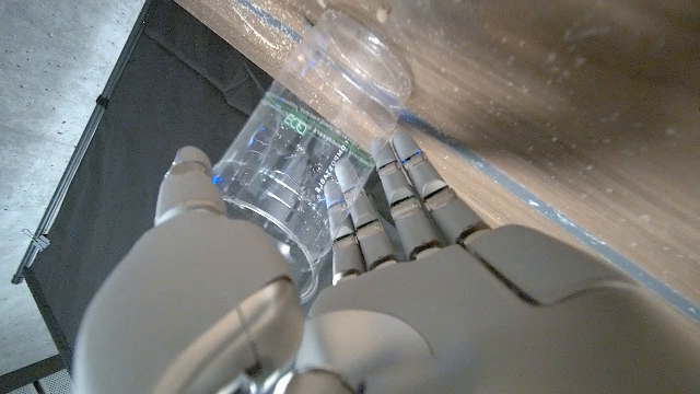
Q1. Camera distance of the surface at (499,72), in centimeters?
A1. 8.2 centimeters

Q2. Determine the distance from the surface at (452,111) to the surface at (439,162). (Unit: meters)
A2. 0.087 meters

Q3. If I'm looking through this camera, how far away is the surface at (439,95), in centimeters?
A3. 11.9 centimeters

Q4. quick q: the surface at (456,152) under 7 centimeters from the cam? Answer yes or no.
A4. no

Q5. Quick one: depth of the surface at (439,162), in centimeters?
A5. 20.5 centimeters

